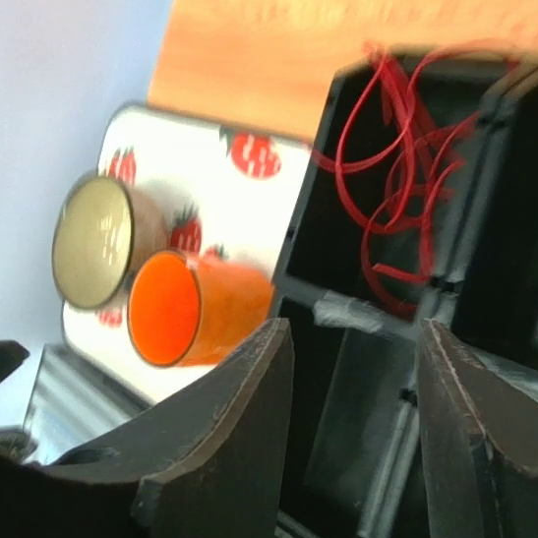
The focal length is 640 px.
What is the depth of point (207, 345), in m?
0.456
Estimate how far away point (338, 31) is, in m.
0.515
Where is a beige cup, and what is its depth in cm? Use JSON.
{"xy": [109, 229], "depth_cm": 57.5}
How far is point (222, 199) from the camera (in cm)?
57.3
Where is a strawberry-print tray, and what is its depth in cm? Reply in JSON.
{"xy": [218, 172], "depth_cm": 58.0}
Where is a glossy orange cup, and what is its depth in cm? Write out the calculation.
Position in the image: (201, 298)
Edge pixels: (189, 365), (208, 256)
Size in the image = √((208 - 189)² + (365 - 256)²) = 111 px
True size ≈ 8.1 cm
Depth = focal length · true size / size in the image = 640 · 8.1 / 111 = 46.7 cm
